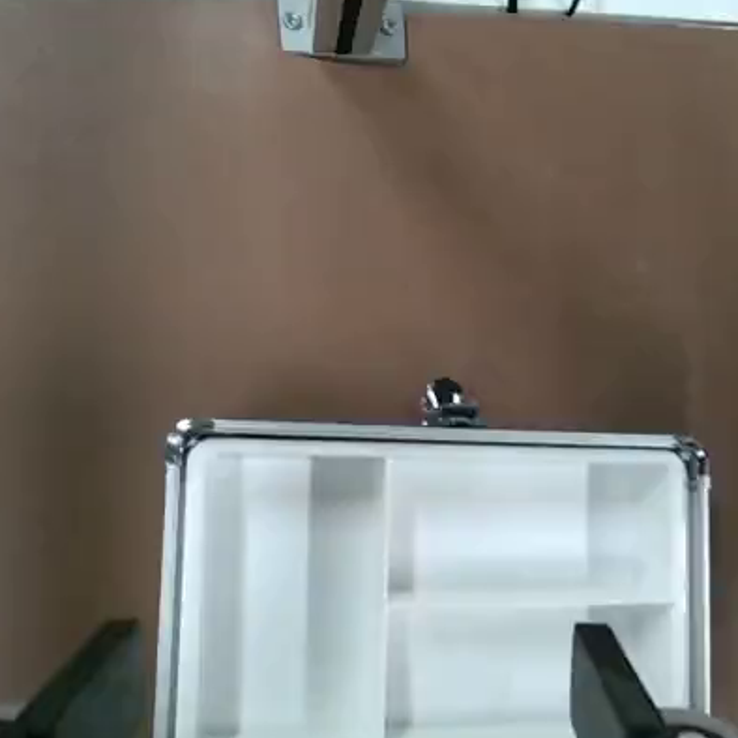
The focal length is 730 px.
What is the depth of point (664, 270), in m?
0.486
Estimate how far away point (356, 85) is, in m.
0.456
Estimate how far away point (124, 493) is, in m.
0.410
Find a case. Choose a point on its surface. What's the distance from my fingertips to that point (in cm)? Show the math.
Where the fingertips would meet: at (361, 633), depth: about 15.6 cm
Case: at (379, 585), depth: about 34.3 cm
Forward = object depth - fingertip depth = 34.3 - 15.6 = 18.7 cm
Right of the fingertips: about -0.2 cm
Down from the fingertips: about 3.8 cm
Straight-line distance = sqrt(forward^2 + right^2 + down^2) = sqrt(18.7^2 + (-0.2)^2 + 3.8^2) = 19.1 cm
